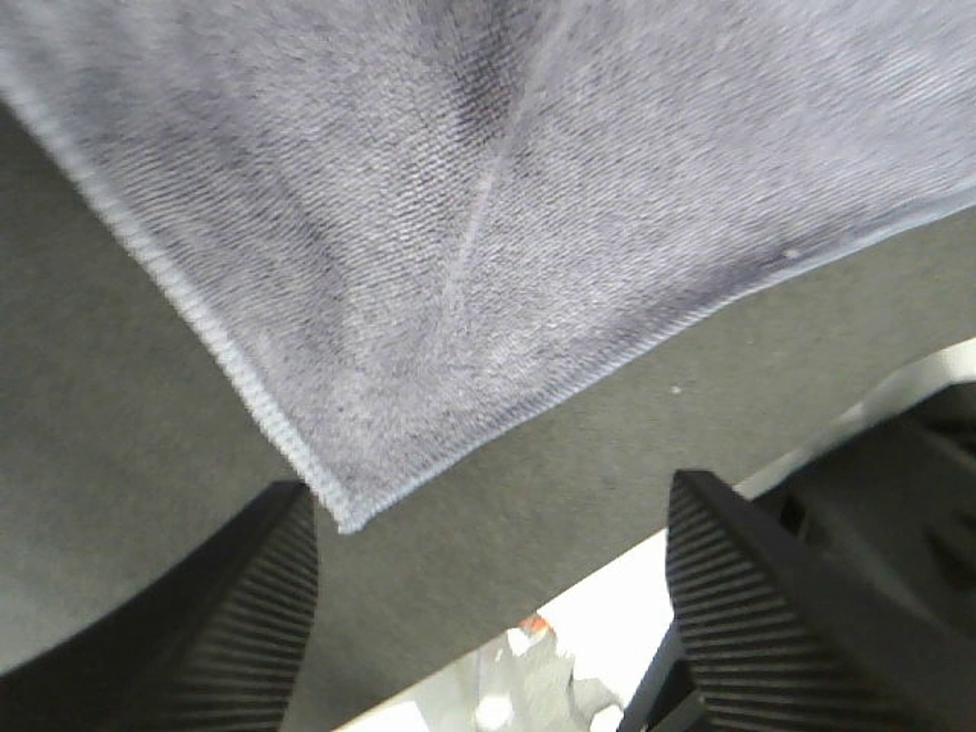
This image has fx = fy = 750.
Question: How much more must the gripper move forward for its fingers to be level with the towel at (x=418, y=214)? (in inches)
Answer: ~2.6 in.

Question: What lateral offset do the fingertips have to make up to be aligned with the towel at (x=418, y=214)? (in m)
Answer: 0.014 m left.

